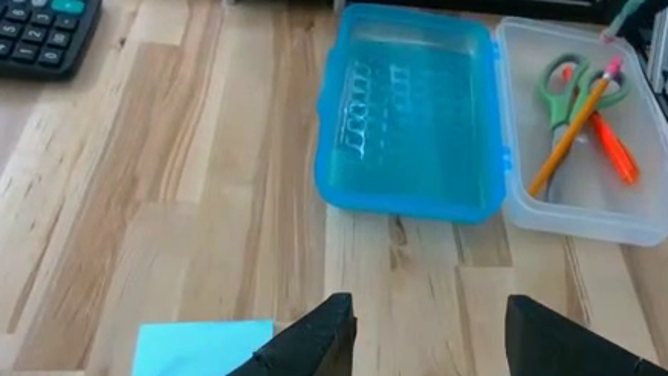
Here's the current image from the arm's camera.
### If the image is split into two equal columns numbered 0 and 1 from the right, which holds the light blue square notepad, column 1 or column 0?
column 1

### Which direction, left or right, would the light blue square notepad need to go to end up on the other side of the blue lid as seen by the camera?
right

